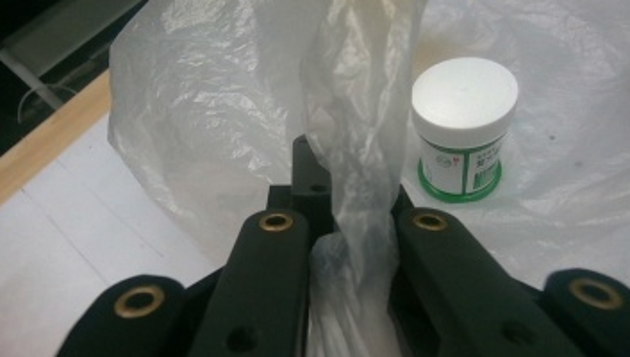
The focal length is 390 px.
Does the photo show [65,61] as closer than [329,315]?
No

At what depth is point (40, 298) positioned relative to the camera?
0.713 feet

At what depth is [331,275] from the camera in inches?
3.35

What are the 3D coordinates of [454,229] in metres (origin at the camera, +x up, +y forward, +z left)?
(-0.011, 0.081, -0.029)

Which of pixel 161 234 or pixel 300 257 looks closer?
pixel 300 257

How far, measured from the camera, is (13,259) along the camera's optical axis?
24.1cm

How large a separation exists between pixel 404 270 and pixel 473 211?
0.11 meters

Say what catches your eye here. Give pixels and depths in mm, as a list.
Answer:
- jar (464, 127): 148 mm
- bag (227, 90): 173 mm

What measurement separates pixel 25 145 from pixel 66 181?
0.12 meters

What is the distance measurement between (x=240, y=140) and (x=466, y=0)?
0.652 feet

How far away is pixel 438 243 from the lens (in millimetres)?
76

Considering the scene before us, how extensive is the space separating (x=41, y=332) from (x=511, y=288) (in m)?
0.24

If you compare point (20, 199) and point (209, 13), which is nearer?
point (209, 13)

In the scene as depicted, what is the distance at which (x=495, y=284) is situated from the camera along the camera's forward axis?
6.4 cm

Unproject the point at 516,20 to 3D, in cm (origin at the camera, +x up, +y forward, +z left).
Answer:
(9.9, 24.5, -12.6)

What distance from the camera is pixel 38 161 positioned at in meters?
0.33

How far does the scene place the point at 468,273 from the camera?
67 millimetres

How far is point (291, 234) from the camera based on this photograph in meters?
0.08
